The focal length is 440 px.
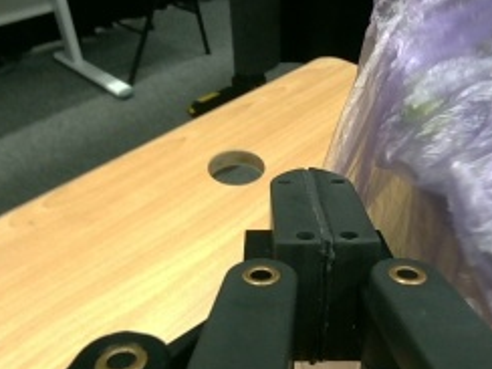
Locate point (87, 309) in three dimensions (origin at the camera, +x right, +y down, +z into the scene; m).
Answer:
(-0.099, 0.079, 0.279)

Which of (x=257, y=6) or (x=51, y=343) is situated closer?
(x=51, y=343)

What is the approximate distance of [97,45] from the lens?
6.876 ft

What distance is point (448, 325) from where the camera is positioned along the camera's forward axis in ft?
0.20

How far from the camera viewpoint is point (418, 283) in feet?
0.23

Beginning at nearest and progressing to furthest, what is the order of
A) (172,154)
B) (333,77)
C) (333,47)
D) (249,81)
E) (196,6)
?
(172,154) < (333,77) < (333,47) < (249,81) < (196,6)

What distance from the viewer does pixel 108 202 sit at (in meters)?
0.35

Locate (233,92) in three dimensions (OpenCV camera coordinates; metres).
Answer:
(-0.047, -0.354, 1.700)

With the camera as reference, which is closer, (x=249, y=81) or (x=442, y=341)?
(x=442, y=341)

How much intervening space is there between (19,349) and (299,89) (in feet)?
1.22

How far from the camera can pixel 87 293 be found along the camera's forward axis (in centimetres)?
28.9

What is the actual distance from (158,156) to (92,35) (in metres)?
1.98

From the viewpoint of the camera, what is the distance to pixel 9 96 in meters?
1.76

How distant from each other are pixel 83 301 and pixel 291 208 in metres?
0.23

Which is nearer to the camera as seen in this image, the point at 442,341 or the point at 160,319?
the point at 442,341

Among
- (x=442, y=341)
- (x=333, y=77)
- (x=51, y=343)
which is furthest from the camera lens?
(x=333, y=77)

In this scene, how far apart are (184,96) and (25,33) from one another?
0.78 metres

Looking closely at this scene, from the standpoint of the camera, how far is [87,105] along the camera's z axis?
5.601 feet

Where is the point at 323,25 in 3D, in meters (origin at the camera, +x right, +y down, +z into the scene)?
(0.245, -0.497, 1.375)

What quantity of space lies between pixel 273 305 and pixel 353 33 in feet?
4.45

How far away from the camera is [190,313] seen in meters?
0.28

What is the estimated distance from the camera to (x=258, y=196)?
0.36 meters
